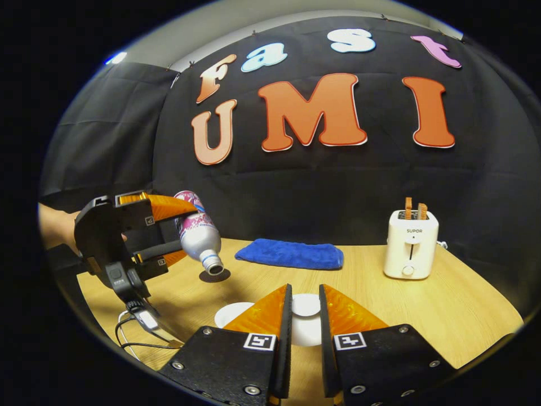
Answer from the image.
(1) What distance is the dark round coaster @ (x=214, y=278) from the camera at? I need it in inches.
Solution: 17.4
(2) What distance is the folded blue cloth @ (x=290, y=254) from the camera at? I need it in inches.
Solution: 21.2
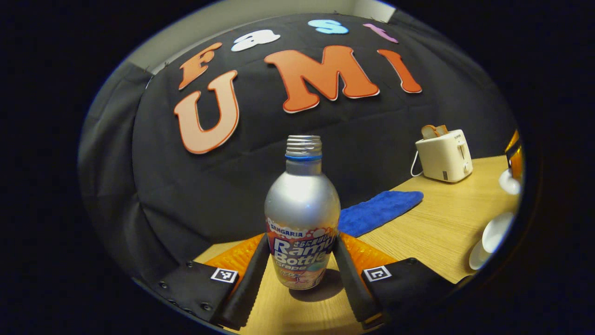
(3) What distance is the spot at (x=335, y=203) from the camera at? I need it in inches.
Solution: 4.2
(4) What distance is the spot at (x=340, y=89) from the camera at? I need it in inches.
Solution: 16.2
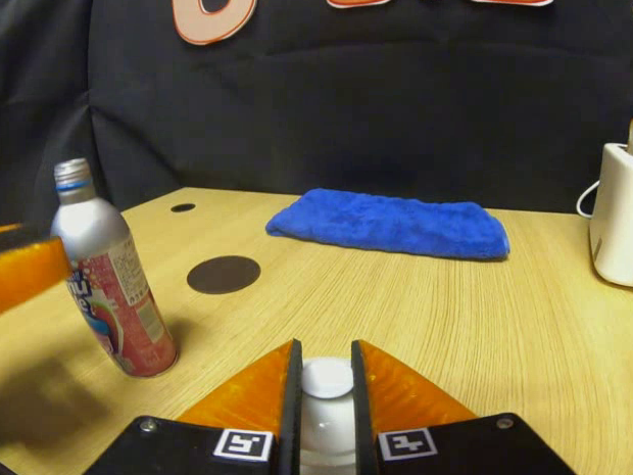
(5) What distance is the wooden table @ (x=564, y=370) from the camera at? I need it in inches.
Solution: 7.1
(6) What distance is the folded blue towel @ (x=388, y=225) from the camera at? I need it in inches.
Solution: 17.9
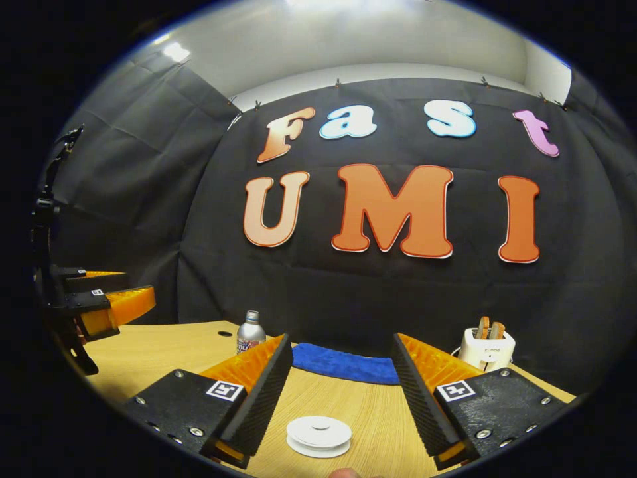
(7) What distance is the blue cloth @ (x=346, y=364) from the camera at? I need it in inches.
Solution: 19.1
(8) What distance is the white toaster @ (x=487, y=345) from the camera at? I need it in inches.
Solution: 10.3
